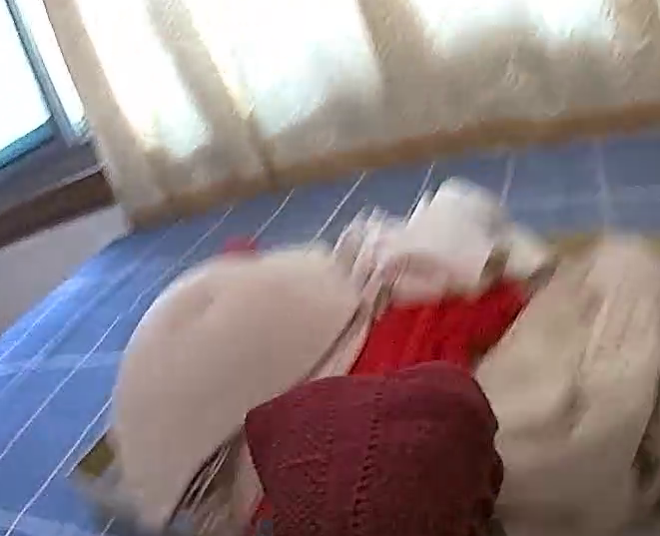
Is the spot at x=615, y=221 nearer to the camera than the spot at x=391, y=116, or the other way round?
The spot at x=615, y=221
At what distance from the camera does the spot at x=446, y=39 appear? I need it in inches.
Approximately 23.7in
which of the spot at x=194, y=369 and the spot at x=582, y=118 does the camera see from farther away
The spot at x=582, y=118
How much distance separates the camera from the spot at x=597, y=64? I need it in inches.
Approximately 21.8in
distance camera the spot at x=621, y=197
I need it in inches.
Approximately 18.1in
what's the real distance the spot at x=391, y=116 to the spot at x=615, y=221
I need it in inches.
Approximately 12.5in
